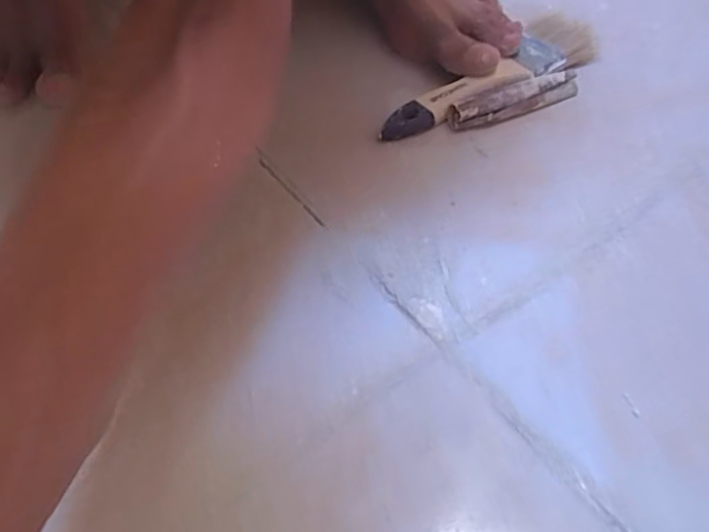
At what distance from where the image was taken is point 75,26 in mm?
467

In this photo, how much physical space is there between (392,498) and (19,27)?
444 millimetres

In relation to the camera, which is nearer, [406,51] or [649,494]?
[649,494]

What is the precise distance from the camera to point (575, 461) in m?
0.265

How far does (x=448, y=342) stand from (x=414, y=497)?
8.1 centimetres

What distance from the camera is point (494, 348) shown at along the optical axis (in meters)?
0.305

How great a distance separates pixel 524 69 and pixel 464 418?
0.265 metres

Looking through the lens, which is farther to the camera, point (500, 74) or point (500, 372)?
point (500, 74)

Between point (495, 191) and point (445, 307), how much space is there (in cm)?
9.5

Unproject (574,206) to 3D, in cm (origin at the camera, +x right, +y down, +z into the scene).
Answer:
(13.3, -3.6, 36.2)

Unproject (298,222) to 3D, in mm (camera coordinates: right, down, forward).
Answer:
(-34, -26, 364)

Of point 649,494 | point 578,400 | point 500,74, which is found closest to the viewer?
point 649,494

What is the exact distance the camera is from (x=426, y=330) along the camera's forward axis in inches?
12.34

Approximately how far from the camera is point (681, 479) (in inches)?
10.28

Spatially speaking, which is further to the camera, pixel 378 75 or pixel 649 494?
pixel 378 75

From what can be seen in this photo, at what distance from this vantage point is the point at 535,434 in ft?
0.899

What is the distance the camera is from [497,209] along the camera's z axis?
36.2cm

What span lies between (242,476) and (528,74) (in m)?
0.327

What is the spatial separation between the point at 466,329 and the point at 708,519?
5.15 inches

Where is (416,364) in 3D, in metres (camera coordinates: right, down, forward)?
(0.031, 0.050, 0.300)

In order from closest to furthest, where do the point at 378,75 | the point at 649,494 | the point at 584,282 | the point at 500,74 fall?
the point at 649,494
the point at 584,282
the point at 500,74
the point at 378,75

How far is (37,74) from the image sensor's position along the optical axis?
45.1 centimetres

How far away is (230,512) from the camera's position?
0.850 ft
